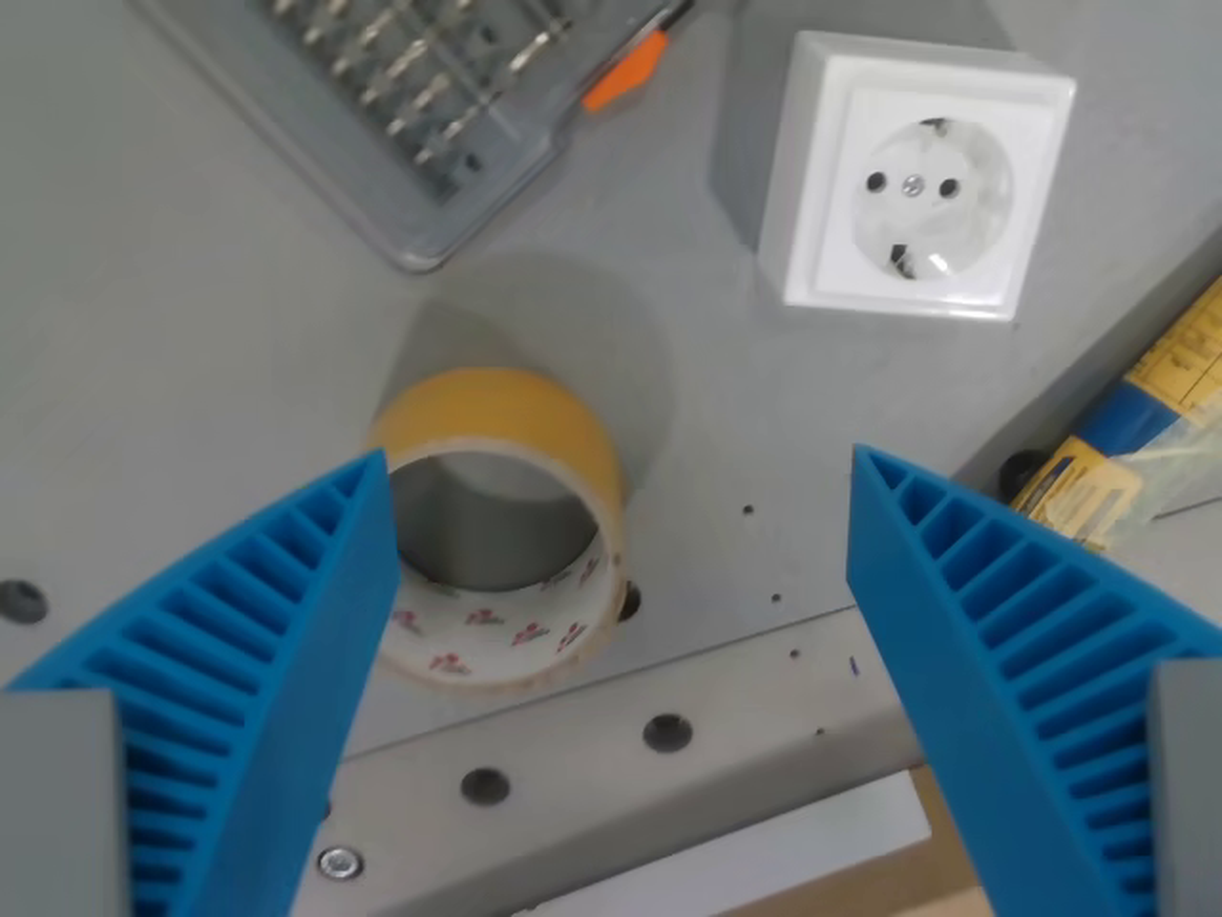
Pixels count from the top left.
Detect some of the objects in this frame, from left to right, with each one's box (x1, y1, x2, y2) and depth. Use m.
gray drill bit case: [134, 0, 672, 271]; 0.308 m
yellow tape roll: [369, 369, 626, 692]; 0.362 m
orange tool: [582, 0, 695, 113]; 0.299 m
white power socket: [758, 32, 1075, 319]; 0.300 m
yellow blue tube package: [1012, 279, 1222, 550]; 0.341 m

